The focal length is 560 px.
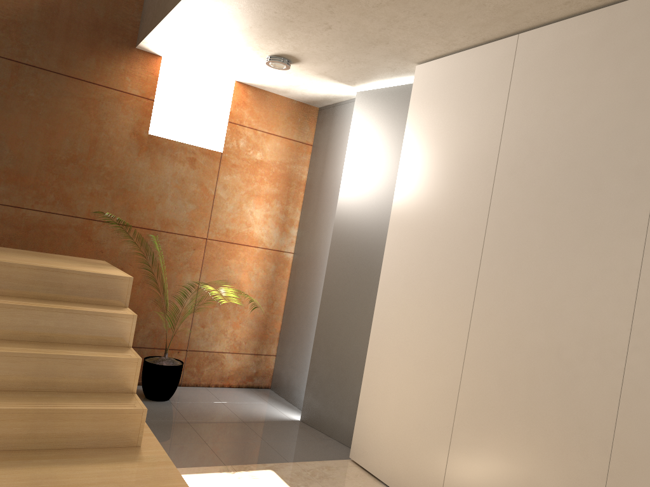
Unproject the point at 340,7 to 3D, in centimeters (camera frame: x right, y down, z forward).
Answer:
(8, -122, 292)

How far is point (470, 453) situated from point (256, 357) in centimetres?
254

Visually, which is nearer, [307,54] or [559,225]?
[559,225]

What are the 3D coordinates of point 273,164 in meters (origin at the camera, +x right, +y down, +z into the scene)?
(-0.44, -0.68, 4.82)

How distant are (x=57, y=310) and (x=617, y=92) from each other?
282 cm

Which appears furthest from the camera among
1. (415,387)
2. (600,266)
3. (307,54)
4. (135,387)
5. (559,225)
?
(307,54)

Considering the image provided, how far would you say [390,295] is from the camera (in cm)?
338

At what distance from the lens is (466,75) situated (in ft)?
10.2

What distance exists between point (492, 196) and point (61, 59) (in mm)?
3096

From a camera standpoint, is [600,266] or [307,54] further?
[307,54]

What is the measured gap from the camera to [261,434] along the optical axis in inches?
148

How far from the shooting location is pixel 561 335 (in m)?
2.36

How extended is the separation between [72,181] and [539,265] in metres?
3.20

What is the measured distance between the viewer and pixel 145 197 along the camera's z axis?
4295 millimetres

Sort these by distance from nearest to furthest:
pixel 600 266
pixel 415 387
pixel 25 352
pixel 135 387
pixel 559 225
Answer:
pixel 600 266, pixel 559 225, pixel 25 352, pixel 135 387, pixel 415 387

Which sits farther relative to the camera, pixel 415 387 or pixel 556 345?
pixel 415 387

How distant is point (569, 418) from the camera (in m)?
2.28

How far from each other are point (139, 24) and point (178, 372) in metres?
2.59

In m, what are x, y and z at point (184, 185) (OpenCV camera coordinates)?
(-1.11, -0.46, 4.44)

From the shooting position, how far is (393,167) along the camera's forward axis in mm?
3843

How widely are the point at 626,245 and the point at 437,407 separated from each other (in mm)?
1254

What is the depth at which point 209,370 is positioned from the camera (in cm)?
466

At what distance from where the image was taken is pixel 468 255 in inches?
114
